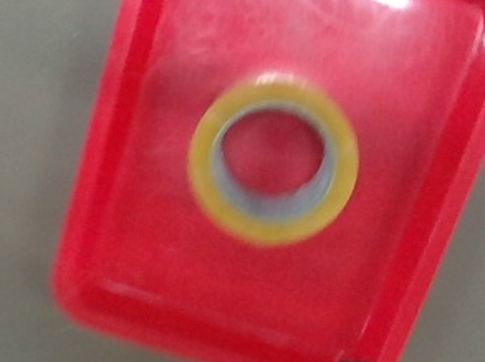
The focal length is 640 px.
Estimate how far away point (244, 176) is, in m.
0.478
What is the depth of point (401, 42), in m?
0.445
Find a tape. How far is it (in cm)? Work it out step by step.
Location: (257, 219)
Edge pixels: (213, 221), (333, 102)
Apparent size = sqrt((333 - 213)^2 + (221 - 102)^2) = 169 px
Physical size: about 11.6 cm
Distance from the camera = focal length * physical size / apparent size = 640 * 11.6 / 169 = 43.9 cm
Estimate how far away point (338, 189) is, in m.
0.436
